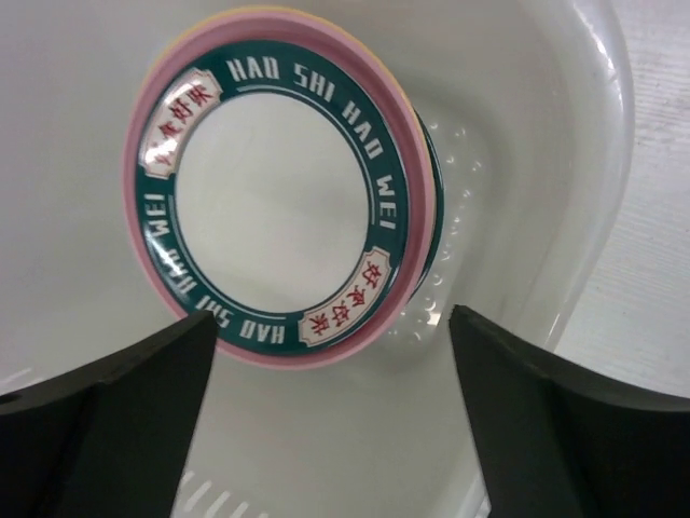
I need to move sideways to line up with the top plate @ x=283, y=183, and the move is 3.5 cm to the left.
The camera is separated from the top plate by 27.1 cm.
